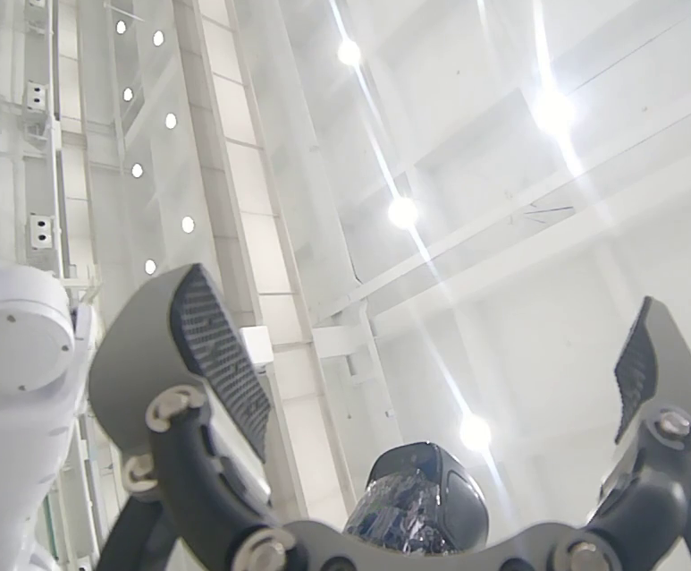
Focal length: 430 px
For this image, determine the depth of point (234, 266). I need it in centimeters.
650.8 centimeters

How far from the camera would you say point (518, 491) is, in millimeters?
4400 millimeters

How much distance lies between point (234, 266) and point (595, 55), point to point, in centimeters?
525.3 centimeters

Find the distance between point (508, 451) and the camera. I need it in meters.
4.447 meters

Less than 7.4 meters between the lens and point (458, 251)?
Yes

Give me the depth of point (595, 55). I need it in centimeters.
379.3 centimeters

